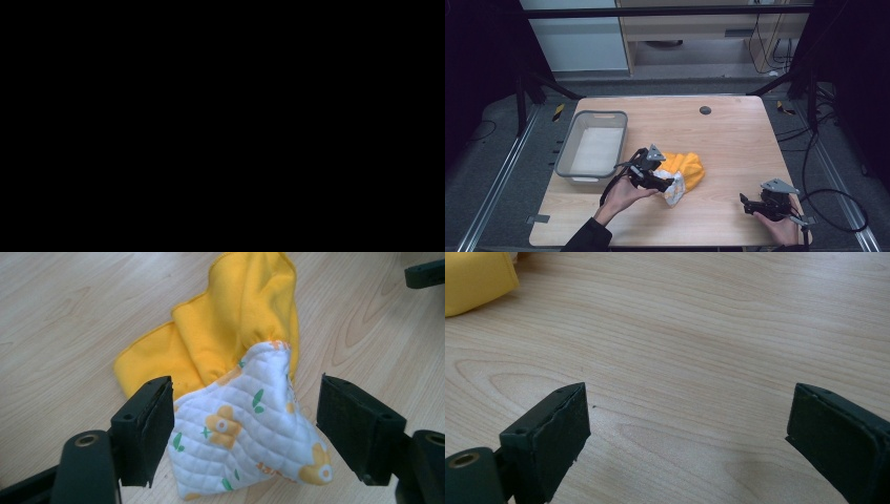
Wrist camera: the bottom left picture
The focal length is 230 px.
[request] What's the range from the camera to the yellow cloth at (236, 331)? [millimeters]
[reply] 161 mm
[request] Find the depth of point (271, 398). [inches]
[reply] 5.1 in
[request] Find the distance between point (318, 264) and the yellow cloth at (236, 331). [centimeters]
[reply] 19.5 cm
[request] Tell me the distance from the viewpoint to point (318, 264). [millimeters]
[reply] 281 mm
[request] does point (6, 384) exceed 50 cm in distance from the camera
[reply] no
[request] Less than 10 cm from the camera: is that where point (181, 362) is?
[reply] no
